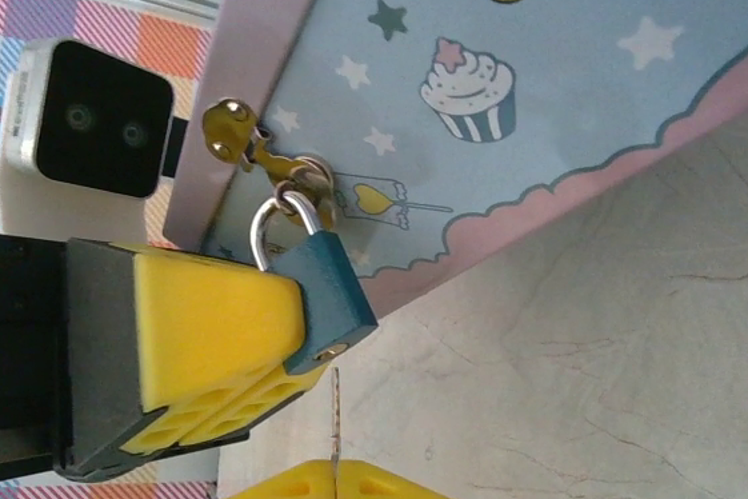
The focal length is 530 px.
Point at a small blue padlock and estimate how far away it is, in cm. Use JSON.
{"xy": [340, 319], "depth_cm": 10.8}
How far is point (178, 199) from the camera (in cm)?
15.9
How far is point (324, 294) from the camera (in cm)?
11.1
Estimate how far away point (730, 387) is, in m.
0.130
